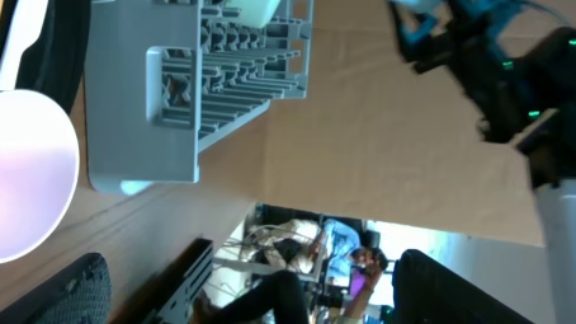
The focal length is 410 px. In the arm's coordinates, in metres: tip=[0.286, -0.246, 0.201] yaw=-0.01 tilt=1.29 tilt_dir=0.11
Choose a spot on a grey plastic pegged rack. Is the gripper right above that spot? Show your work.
Grey plastic pegged rack: at (189, 73)
Spot straight below the gripper: left of the picture
Offset right in the picture ≈ 0.223 m
Offset up in the picture ≈ -0.008 m
Picture right, in the arm's axes = (cos(yaw), sin(yaw)) = (cos(-0.01), sin(-0.01)) = (1.000, -0.010)
Picture up, in the arm's axes = (-sin(yaw), cos(yaw)) = (0.010, 1.000)
Move = offset right × picture right + offset up × picture up = 0.223 × (1.000, -0.010) + (-0.008) × (0.010, 1.000) = (0.223, -0.010) m
New position = tip + move = (0.286, -0.246) + (0.223, -0.010) = (0.509, -0.256) m
Distance to move = √(0.223² + (-0.010)²) = 0.223 m
Lined up (within 0.02 m)? 0.223 ≥ 0.02, so no
